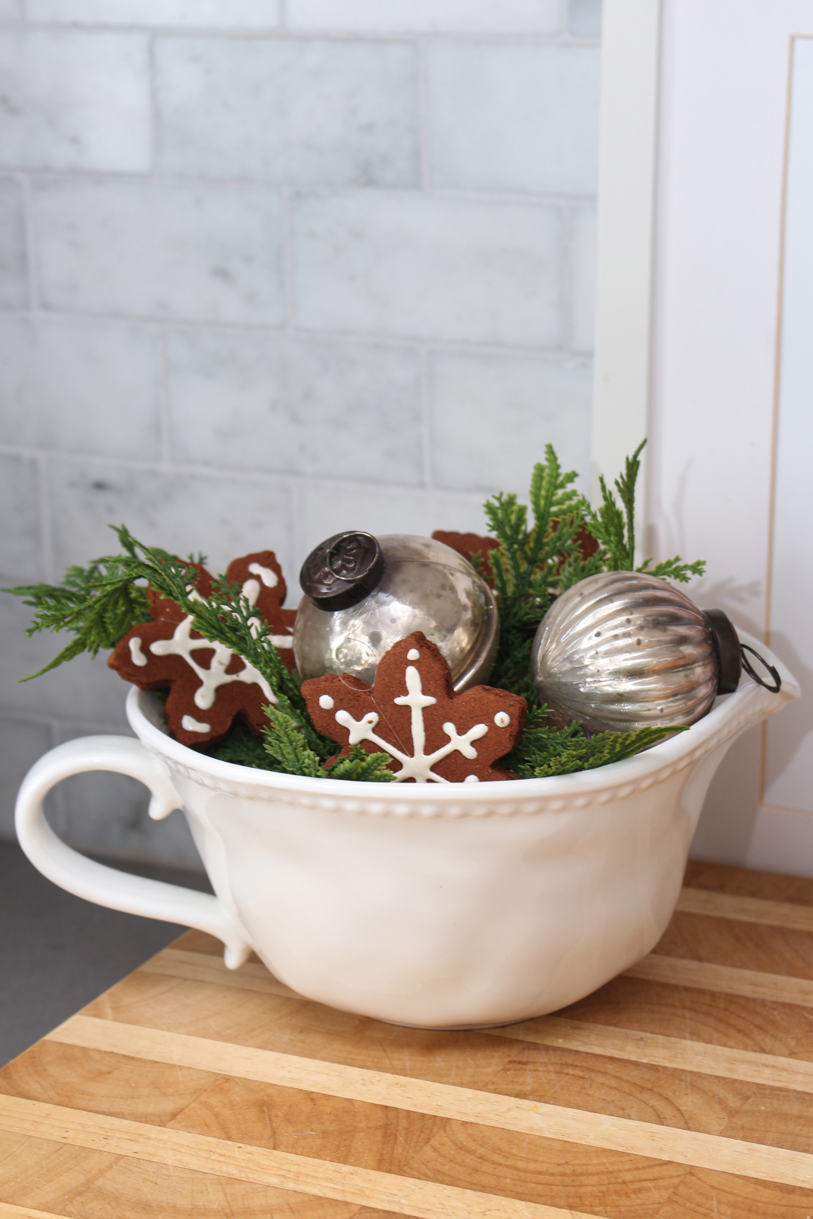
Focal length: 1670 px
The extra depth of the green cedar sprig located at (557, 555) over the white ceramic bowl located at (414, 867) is 153 mm.
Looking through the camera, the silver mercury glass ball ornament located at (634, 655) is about 603 mm away.
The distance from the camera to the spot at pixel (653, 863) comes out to 630 mm.
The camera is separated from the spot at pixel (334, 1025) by 664 mm.
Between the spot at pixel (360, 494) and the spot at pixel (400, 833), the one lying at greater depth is the spot at pixel (360, 494).
